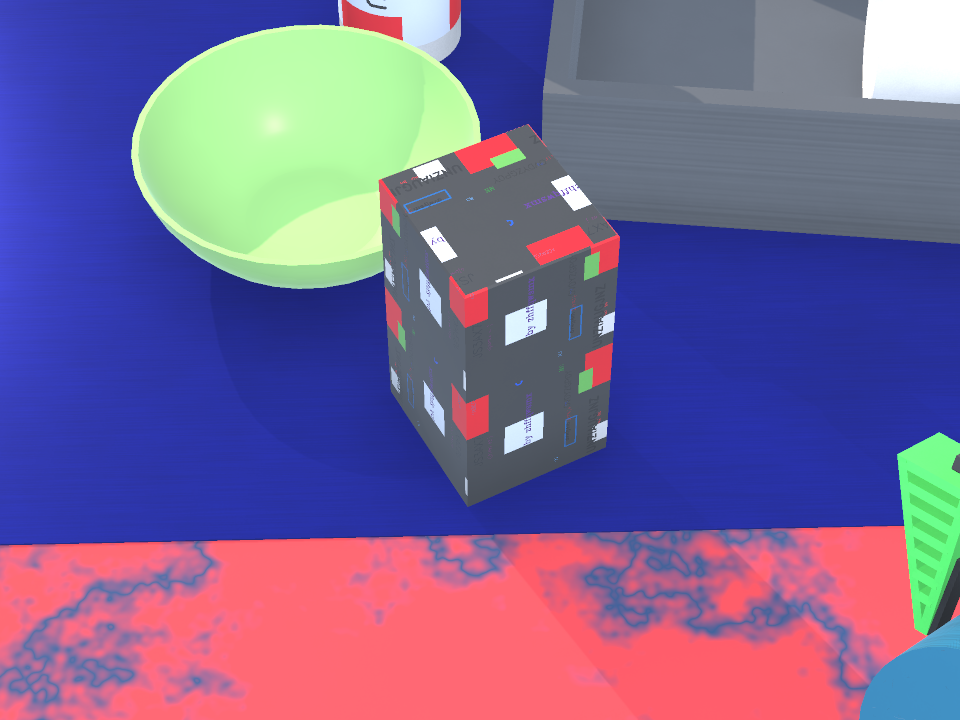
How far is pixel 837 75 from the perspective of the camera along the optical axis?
3.315ft

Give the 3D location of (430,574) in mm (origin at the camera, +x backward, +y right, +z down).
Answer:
(-824, -20, 85)

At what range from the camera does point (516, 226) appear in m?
0.771

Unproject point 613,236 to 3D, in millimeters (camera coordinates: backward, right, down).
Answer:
(-767, 50, -46)

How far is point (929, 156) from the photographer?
90.2 centimetres

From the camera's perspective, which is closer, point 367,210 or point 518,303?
point 518,303

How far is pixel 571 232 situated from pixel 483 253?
0.034 metres

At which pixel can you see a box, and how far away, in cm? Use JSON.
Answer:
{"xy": [499, 311], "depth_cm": 76.3}

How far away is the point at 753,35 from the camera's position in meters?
1.030

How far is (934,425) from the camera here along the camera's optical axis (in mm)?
871

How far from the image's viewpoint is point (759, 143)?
90.6cm

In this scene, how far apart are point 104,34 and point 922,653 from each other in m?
0.567

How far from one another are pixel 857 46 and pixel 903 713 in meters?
0.454

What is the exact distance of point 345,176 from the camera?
965 millimetres

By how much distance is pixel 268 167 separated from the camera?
0.967 meters

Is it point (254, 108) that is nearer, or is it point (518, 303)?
point (518, 303)

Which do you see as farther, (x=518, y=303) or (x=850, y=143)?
(x=850, y=143)

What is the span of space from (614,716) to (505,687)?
0.141ft
